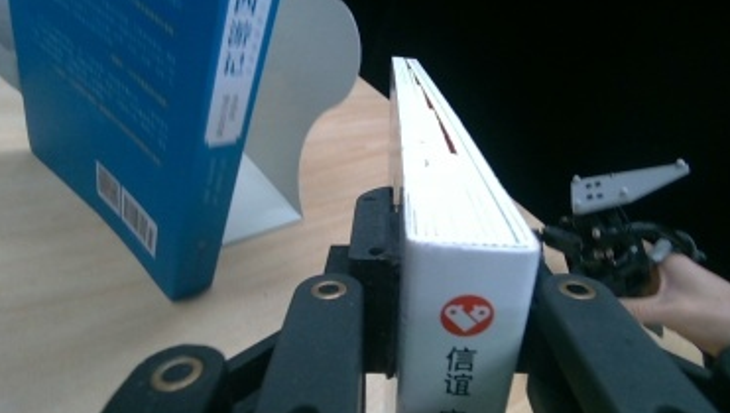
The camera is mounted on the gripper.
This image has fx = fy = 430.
lens-to-point (305,59) distance: 12.8 inches
lens-to-point (357,0) distance: 57.4 inches
lens-to-point (136,8) distance: 7.6 inches
lens-to-point (687,266) distance: 12.5 inches
lens-to-point (268,313) distance: 11.4 inches
lens-to-point (540,89) distance: 43.5 inches
